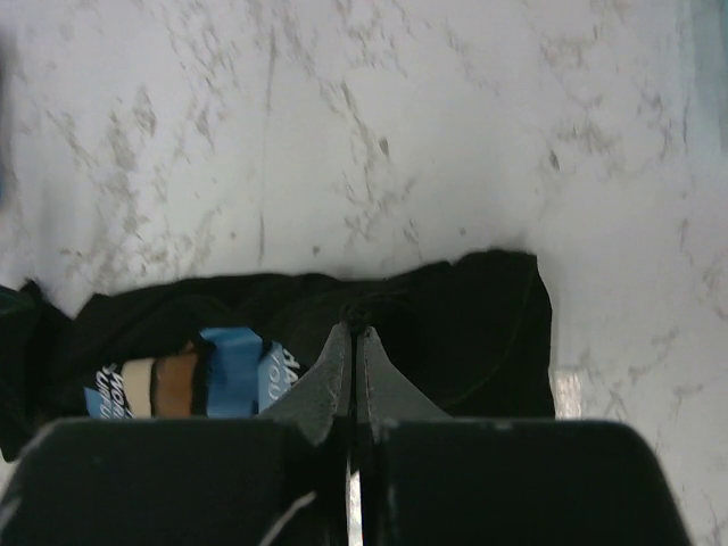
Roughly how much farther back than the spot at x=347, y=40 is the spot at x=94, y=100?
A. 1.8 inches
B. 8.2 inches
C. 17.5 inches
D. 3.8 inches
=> D
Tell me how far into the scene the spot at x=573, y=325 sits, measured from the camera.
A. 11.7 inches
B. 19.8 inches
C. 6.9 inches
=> A
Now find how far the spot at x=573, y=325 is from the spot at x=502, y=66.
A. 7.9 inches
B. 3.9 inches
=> A
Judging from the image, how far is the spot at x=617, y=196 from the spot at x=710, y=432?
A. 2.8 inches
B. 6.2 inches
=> B
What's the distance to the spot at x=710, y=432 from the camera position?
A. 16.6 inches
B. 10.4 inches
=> B
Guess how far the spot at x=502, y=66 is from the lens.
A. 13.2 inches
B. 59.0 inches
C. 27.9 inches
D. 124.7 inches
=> A
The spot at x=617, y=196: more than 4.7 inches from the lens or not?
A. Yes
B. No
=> A
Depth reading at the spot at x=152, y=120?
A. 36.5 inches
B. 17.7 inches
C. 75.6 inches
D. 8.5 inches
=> B
